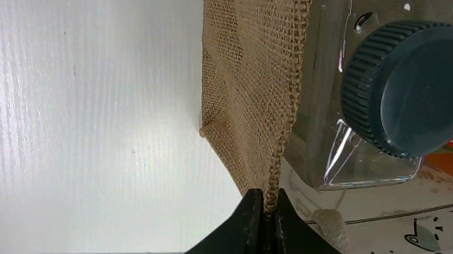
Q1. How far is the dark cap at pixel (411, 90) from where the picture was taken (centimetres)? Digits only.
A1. 8.1

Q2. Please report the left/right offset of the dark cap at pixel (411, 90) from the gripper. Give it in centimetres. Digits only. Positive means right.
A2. 3.5

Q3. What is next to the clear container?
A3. A brown woven cloth is next to the clear container.

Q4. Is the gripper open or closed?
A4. The dark fingers at the bottom edge look closed, gathered together at the brown cloth.

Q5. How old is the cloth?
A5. I can't tell the cloth's age from a photo.

